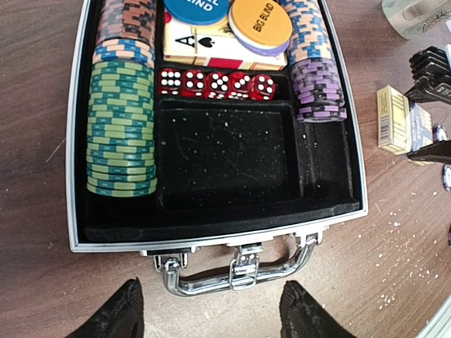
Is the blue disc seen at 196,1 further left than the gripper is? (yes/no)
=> yes
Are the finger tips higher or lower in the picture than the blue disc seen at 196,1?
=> lower
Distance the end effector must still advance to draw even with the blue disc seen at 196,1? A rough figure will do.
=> 0.13 m
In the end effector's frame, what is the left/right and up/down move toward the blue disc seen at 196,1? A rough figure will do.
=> 0.01 m left / 0.12 m up
